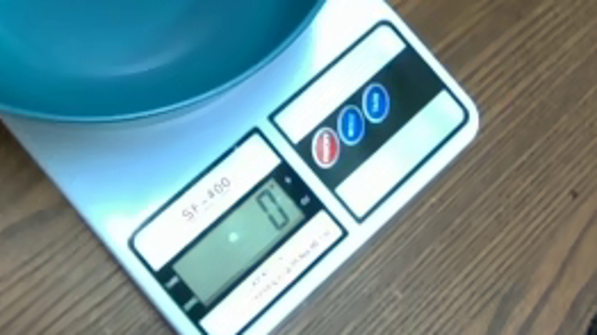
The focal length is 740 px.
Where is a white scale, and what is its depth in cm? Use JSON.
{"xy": [233, 192], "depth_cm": 28.9}
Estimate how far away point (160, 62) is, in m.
0.297
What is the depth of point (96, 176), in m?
0.288
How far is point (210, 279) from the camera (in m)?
0.281
